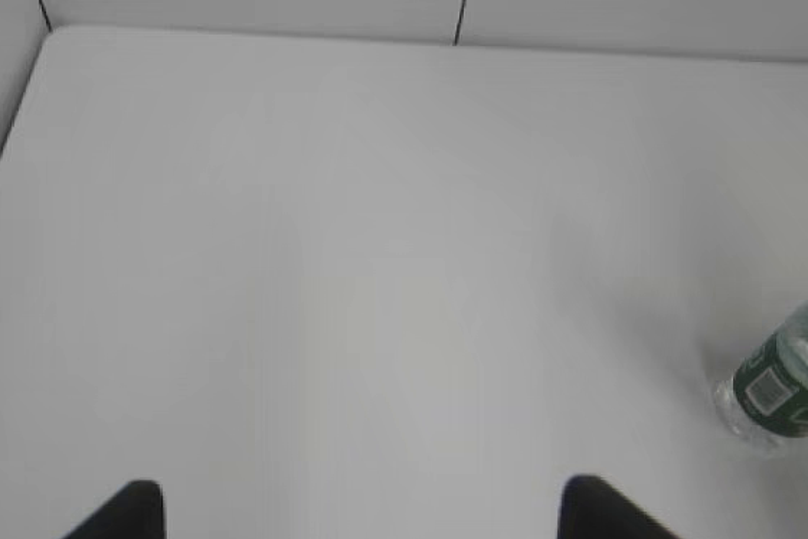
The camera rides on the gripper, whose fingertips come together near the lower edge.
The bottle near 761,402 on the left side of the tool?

no

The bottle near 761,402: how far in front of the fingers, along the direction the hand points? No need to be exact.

32 centimetres

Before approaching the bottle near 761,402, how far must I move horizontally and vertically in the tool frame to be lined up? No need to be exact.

26 centimetres right, 14 centimetres down

